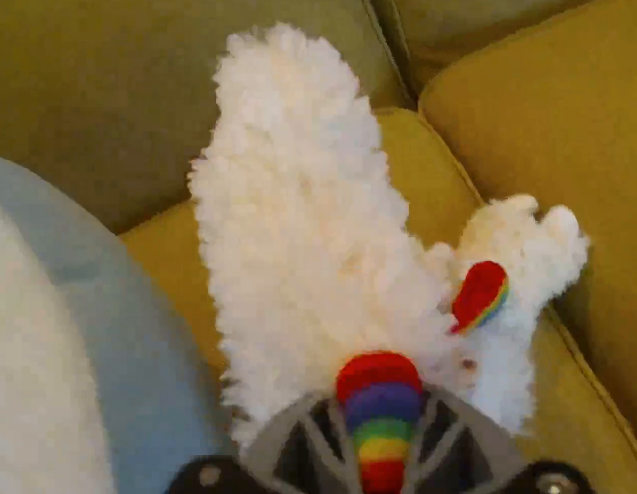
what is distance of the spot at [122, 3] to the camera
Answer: 418 millimetres
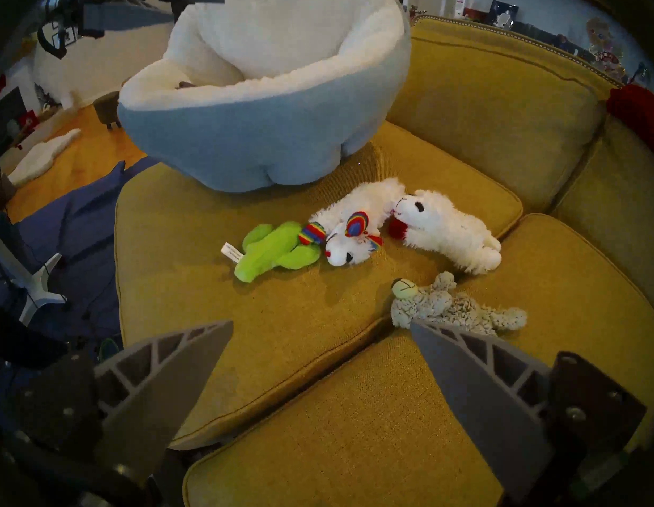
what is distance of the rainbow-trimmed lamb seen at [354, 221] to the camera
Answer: 274 millimetres
